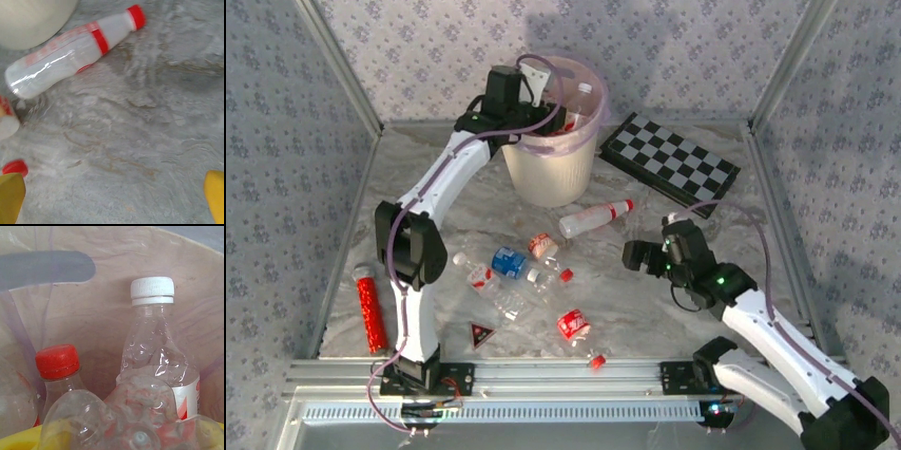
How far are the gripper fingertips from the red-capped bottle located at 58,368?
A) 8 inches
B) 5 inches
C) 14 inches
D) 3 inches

D

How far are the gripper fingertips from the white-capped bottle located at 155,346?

3 inches

